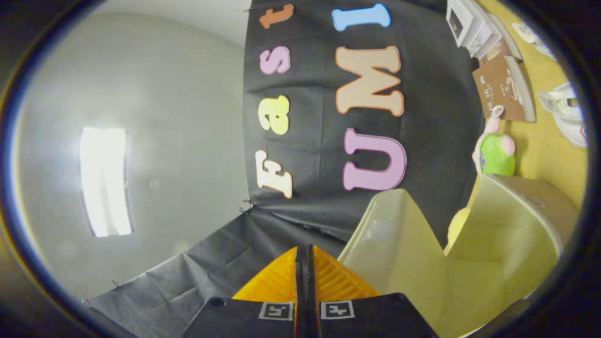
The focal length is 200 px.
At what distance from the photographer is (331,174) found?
0.899m

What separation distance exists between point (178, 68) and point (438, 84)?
3.974 feet

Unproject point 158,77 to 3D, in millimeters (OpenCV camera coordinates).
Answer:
(-720, -530, 678)

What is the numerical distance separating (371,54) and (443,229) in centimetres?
93.3

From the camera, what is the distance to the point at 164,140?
82.2cm

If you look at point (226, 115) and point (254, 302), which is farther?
point (226, 115)

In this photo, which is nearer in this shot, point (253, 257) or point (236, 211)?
point (253, 257)

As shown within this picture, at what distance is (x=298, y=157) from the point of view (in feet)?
3.166

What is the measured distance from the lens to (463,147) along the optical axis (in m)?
0.563

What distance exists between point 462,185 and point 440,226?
0.243 metres

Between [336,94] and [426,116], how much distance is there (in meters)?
0.384

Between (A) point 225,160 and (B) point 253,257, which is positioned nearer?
(B) point 253,257

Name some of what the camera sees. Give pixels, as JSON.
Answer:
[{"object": "storage box", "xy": [493, 247]}]

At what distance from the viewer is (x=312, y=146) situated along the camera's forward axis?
0.905 metres

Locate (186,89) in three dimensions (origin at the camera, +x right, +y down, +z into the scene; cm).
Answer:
(-61.1, -48.8, 83.2)

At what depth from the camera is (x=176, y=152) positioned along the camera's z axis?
895mm

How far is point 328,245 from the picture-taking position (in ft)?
2.883

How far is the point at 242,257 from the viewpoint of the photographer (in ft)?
2.917
